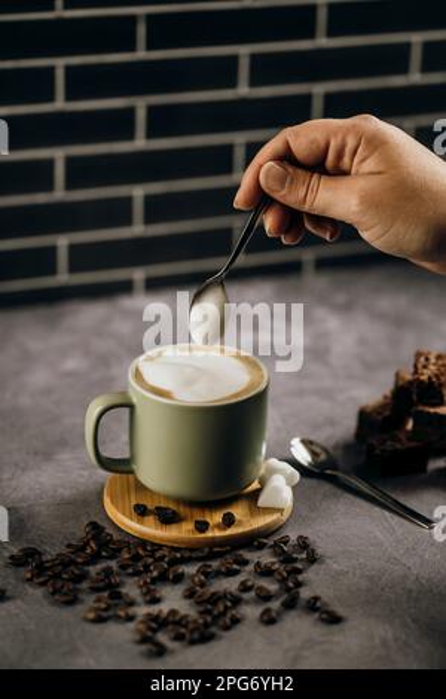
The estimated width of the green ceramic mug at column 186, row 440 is 109 millimeters.
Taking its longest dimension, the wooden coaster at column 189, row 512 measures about 108 millimeters.
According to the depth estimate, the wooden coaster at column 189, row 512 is 1070 millimeters from the camera.
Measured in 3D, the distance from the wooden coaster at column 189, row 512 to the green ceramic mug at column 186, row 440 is 51 millimeters.
